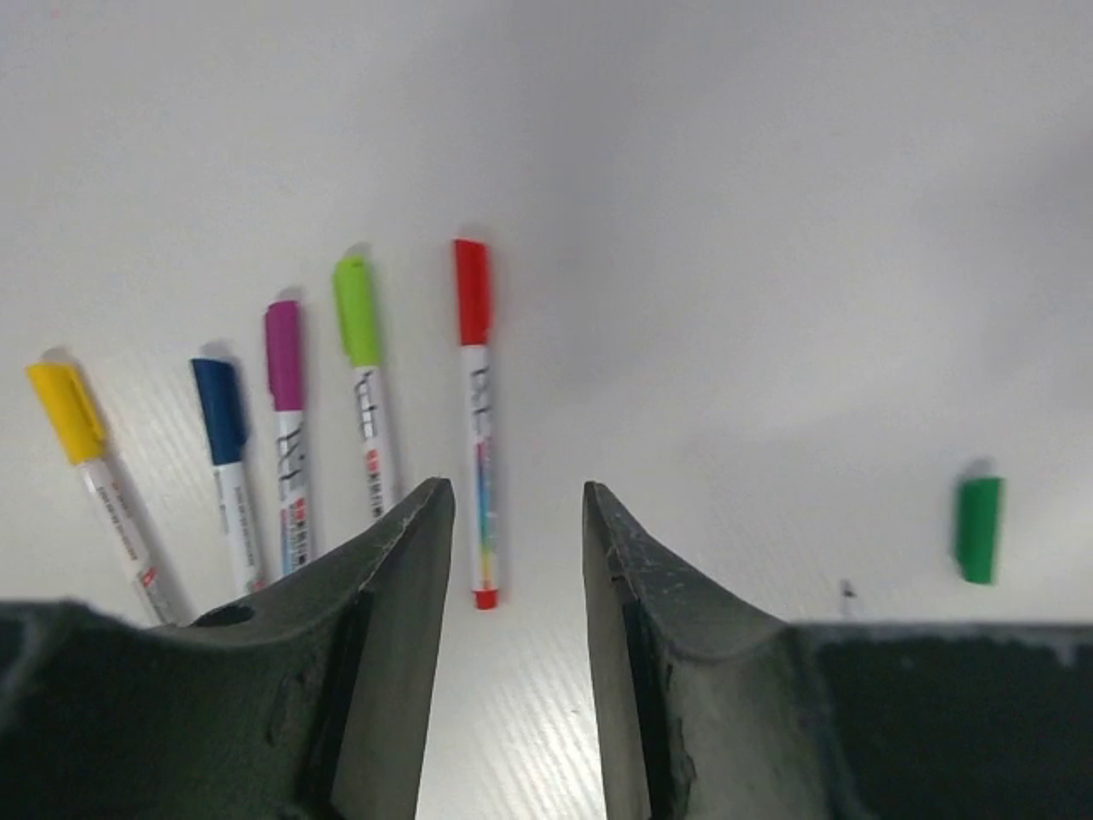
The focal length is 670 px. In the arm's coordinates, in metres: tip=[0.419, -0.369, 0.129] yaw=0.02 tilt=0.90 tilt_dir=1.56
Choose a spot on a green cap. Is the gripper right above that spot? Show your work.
Green cap: pixel (350, 272)
Spot straight below the gripper: (542, 471)
Gap right in the image ≈ -0.073 m
Gap up in the image ≈ 0.075 m
Image right, in the arm's axes = (cos(yaw), sin(yaw)) = (cos(0.02), sin(0.02)) = (1.000, 0.020)
Image up, in the arm's axes = (-sin(yaw), cos(yaw)) = (-0.020, 1.000)
Move = gap right × image right + gap up × image up = -0.073 × (1.000, 0.020) + 0.075 × (-0.020, 1.000) = (-0.074, 0.074) m
Target = tip + move = (0.419, -0.369) + (-0.074, 0.074) = (0.345, -0.295) m
Length of the move = √((-0.074)² + 0.074²) = 0.105 m
Lined up (within 0.02 m)? 0.105 ≥ 0.02, so no
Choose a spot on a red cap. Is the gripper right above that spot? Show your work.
Red cap: pixel (472, 255)
Spot straight below the gripper: (542, 471)
Gap right in the image ≈ -0.026 m
Gap up in the image ≈ 0.083 m
Image right, in the arm's axes = (cos(yaw), sin(yaw)) = (cos(0.02), sin(0.02)) = (1.000, 0.020)
Image up, in the arm's axes = (-sin(yaw), cos(yaw)) = (-0.020, 1.000)
Move = gap right × image right + gap up × image up = -0.026 × (1.000, 0.020) + 0.083 × (-0.020, 1.000) = (-0.028, 0.082) m
Target = tip + move = (0.419, -0.369) + (-0.028, 0.082) = (0.391, -0.287) m
Length of the move = √((-0.028)² + 0.082²) = 0.087 m
Lined up (within 0.02 m)? 0.087 ≥ 0.02, so no
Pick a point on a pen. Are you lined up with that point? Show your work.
Pen: pixel (58, 385)
Spot straight below the gripper: (542, 471)
Gap right in the image ≈ -0.185 m
Gap up in the image ≈ 0.034 m
Image right, in the arm's axes = (cos(yaw), sin(yaw)) = (cos(0.02), sin(0.02)) = (1.000, 0.020)
Image up, in the arm's axes = (-sin(yaw), cos(yaw)) = (-0.020, 1.000)
Move = gap right × image right + gap up × image up = -0.185 × (1.000, 0.020) + 0.034 × (-0.020, 1.000) = (-0.186, 0.030) m
Target = tip + move = (0.419, -0.369) + (-0.186, 0.030) = (0.233, -0.339) m
Length of the move = √((-0.186)² + 0.030²) = 0.188 m
Lined up (within 0.02 m)? 0.188 ≥ 0.02, so no
